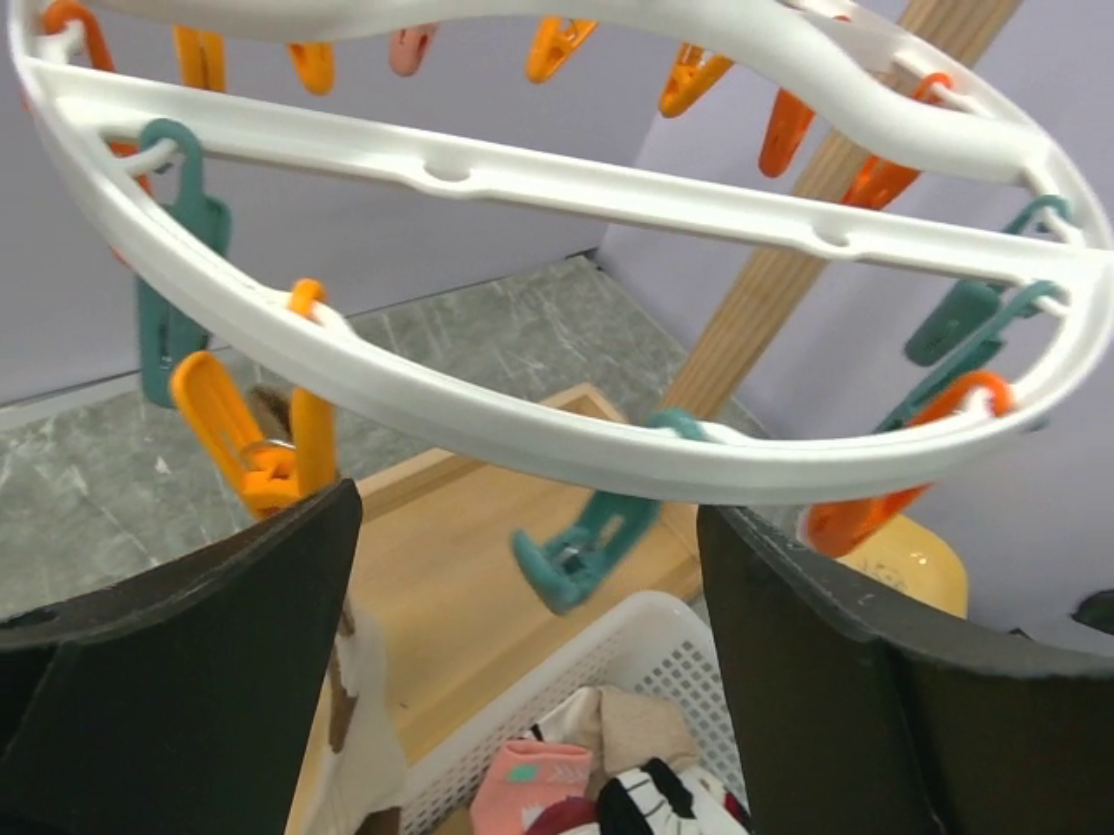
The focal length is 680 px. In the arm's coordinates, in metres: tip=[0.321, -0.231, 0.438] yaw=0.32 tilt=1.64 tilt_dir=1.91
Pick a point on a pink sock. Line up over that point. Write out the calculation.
Pink sock: at (531, 774)
Going straight down, the gripper lands at: (527, 502)
Error right in the picture ~ 0.102 m
Error up in the picture ~ 0.053 m (as if seen from straight overhead; perspective puts the point's pixel below the landing spot)
Picture right, in the arm's axes = (cos(yaw), sin(yaw)) = (cos(0.32), sin(0.32)) = (0.949, 0.315)
Picture up, in the arm's axes = (-sin(yaw), cos(yaw)) = (-0.315, 0.949)
Move = error right * picture right + error up * picture up = 0.102 * (0.949, 0.315) + 0.053 * (-0.315, 0.949) = (0.080, 0.082) m
Target = tip + move = (0.321, -0.231) + (0.080, 0.082) = (0.401, -0.149) m
Distance to move = sqrt(0.080**2 + 0.082**2) = 0.115 m
Lined up already (within 0.02 m)? 0.115 >= 0.02, so no
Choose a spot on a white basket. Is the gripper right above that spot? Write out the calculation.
White basket: at (651, 647)
Going straight down, the gripper lands at: (527, 502)
Error right in the picture ~ 0.192 m
Error up in the picture ~ 0.149 m (as if seen from straight overhead; perspective puts the point's pixel below the landing spot)
Picture right, in the arm's axes = (cos(yaw), sin(yaw)) = (cos(0.32), sin(0.32)) = (0.949, 0.315)
Picture up, in the arm's axes = (-sin(yaw), cos(yaw)) = (-0.315, 0.949)
Move = error right * picture right + error up * picture up = 0.192 * (0.949, 0.315) + 0.149 * (-0.315, 0.949) = (0.135, 0.202) m
Target = tip + move = (0.321, -0.231) + (0.135, 0.202) = (0.456, -0.029) m
Distance to move = sqrt(0.135**2 + 0.202**2) = 0.243 m
Lined up (within 0.02 m)? 0.243 >= 0.02, so no
